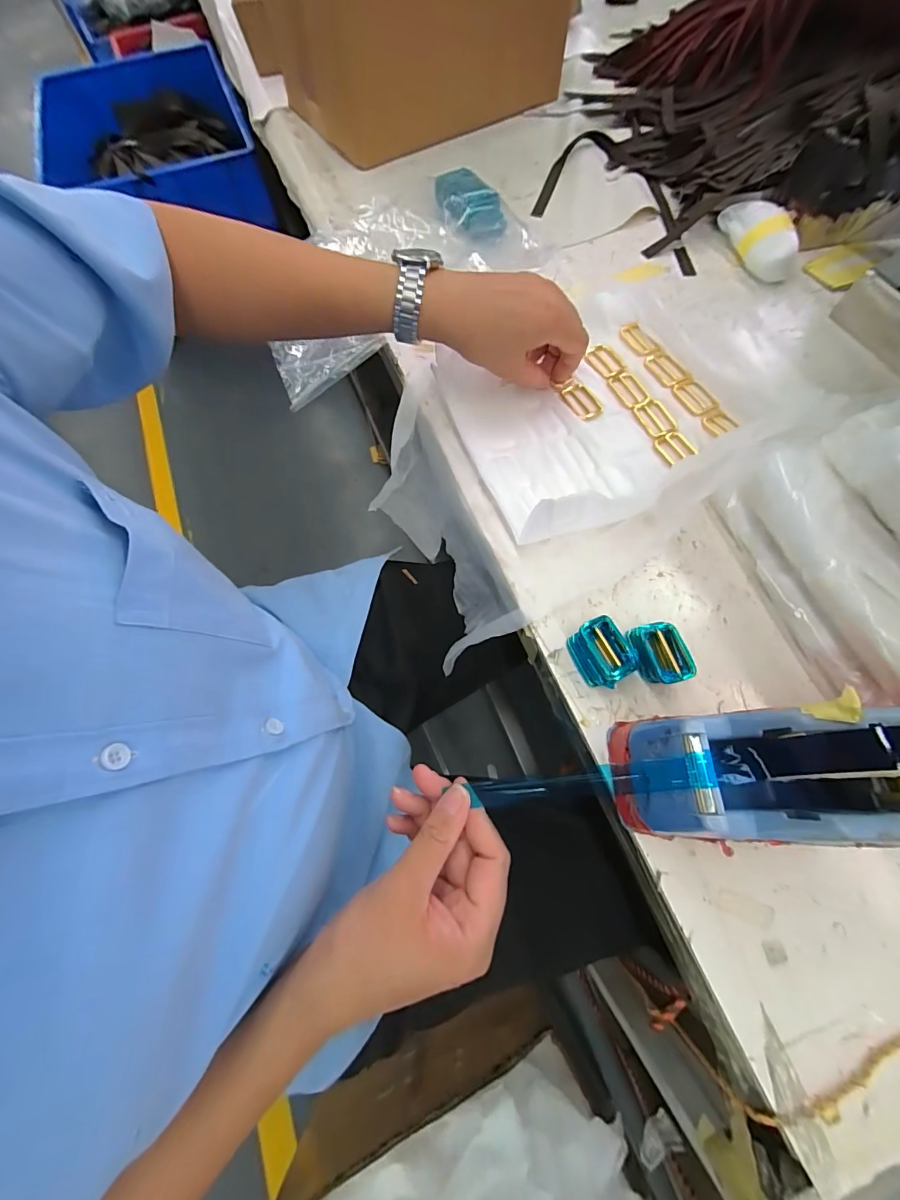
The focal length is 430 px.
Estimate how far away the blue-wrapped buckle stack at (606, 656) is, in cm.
33.2
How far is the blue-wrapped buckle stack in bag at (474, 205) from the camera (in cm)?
55.2
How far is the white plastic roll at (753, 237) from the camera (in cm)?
50.8
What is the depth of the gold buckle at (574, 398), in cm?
44.1
